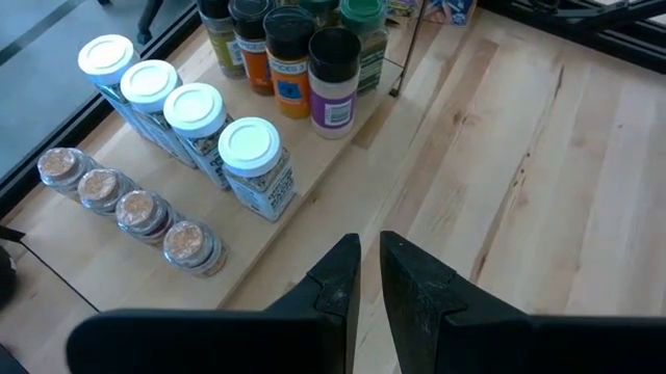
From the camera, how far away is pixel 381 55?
34.8 centimetres

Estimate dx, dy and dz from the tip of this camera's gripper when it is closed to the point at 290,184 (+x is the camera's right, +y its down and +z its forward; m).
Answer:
(-0.052, -0.024, 0.205)

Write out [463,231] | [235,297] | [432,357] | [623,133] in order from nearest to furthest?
[432,357] < [235,297] < [463,231] < [623,133]

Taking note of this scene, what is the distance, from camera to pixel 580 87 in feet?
1.56

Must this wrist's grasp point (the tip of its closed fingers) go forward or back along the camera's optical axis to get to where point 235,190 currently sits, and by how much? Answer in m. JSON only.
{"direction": "forward", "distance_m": 0.187}

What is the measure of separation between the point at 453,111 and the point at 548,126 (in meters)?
0.13

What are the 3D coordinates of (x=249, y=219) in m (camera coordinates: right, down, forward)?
(-0.086, 0.030, 0.335)

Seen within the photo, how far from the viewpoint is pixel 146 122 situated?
11.47 inches

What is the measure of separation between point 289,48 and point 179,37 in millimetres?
281

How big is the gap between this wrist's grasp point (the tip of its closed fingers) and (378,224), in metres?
0.28

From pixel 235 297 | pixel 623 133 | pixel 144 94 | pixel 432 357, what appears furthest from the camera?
pixel 623 133

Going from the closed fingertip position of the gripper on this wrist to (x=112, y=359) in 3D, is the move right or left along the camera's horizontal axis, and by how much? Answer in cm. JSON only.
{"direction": "left", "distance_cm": 3.4}

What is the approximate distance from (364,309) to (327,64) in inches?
9.42

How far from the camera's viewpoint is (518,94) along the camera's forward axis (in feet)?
1.53

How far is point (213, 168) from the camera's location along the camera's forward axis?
30.0 centimetres

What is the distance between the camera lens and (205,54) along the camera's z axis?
48.0 centimetres

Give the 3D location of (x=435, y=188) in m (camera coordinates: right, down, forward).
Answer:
(0.120, -0.001, 0.403)

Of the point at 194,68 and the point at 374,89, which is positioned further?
the point at 194,68

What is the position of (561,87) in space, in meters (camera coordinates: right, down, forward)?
(0.320, -0.145, 0.473)

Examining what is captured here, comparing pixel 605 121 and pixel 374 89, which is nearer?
pixel 374 89

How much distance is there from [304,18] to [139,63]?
143 mm

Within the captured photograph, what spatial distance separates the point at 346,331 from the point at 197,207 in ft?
1.03

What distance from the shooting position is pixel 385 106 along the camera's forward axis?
450mm

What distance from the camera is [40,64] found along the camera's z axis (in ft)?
4.88

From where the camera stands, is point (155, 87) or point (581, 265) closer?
point (155, 87)

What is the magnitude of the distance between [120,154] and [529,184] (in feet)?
1.55

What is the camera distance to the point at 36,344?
32.7cm
